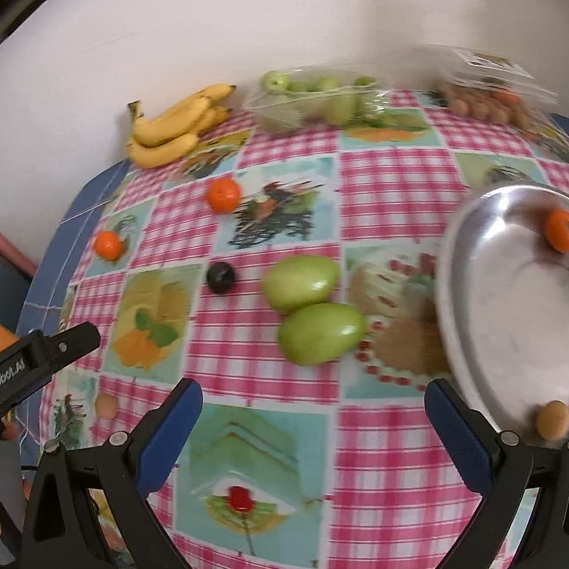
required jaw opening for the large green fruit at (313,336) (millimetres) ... 35
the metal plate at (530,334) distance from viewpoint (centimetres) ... 14.9
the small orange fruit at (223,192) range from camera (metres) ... 0.239
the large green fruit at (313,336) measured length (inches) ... 2.1
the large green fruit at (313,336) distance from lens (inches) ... 6.1
